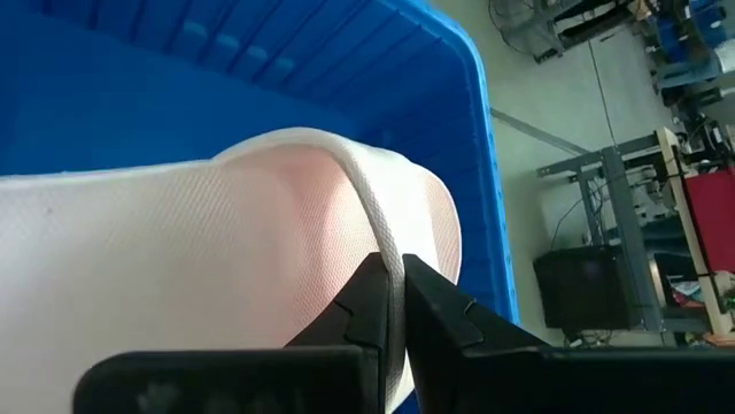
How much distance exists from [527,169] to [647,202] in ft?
2.686

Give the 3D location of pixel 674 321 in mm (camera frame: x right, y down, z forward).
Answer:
(1915, 716, 2286)

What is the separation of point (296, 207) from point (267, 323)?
40 mm

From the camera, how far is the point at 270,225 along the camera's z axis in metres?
0.129

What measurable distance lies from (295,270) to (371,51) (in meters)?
0.330

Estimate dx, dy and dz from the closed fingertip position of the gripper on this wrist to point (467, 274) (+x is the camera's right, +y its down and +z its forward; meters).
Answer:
(0.093, 0.050, 0.266)

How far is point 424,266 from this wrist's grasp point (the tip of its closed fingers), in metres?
0.016

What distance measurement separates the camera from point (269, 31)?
36.6cm

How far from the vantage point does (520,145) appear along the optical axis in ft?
9.269

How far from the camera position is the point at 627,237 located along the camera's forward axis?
2.433 m

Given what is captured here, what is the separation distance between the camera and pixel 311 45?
388 mm

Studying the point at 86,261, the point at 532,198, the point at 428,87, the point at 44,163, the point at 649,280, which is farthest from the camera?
the point at 532,198

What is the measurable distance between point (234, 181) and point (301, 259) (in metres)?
0.035

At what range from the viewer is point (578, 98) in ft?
12.620

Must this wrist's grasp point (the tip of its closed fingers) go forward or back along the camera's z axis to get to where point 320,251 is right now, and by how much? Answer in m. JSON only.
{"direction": "forward", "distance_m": 0.023}

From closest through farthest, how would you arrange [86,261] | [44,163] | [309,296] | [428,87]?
[86,261], [309,296], [44,163], [428,87]

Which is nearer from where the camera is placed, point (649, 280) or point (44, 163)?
point (44, 163)

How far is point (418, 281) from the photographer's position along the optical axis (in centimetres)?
8.5

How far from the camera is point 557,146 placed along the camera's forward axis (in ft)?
10.676

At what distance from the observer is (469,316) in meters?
0.067

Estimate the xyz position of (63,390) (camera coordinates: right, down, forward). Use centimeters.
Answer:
(-7.7, 4.7, 9.5)

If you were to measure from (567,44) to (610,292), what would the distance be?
225.8cm

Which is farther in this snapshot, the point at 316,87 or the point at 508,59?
the point at 508,59

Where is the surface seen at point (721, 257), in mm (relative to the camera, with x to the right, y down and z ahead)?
(1943, 281, 2016)

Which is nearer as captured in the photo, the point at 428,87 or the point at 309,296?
the point at 309,296

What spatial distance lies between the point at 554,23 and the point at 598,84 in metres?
1.726

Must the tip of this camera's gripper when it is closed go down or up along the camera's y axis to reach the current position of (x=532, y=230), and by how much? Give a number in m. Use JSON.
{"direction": "down", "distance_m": 0.159}
